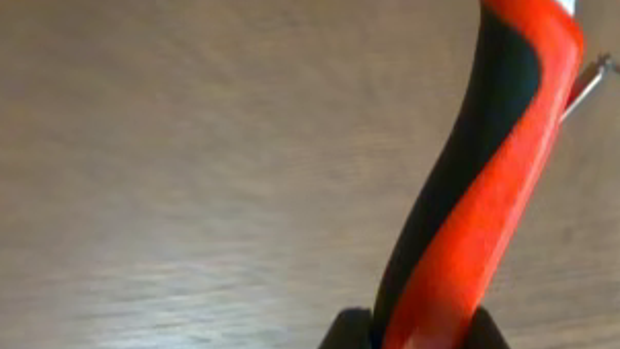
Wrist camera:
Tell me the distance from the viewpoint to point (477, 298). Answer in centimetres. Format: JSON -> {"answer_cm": 7.9}
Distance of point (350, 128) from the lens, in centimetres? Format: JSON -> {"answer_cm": 17.0}
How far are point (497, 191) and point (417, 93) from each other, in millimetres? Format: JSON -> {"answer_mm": 93}
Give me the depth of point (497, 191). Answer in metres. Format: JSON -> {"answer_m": 0.073}
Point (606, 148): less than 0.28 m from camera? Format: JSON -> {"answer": true}
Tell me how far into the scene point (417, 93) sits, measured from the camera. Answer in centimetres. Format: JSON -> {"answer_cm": 16.3}
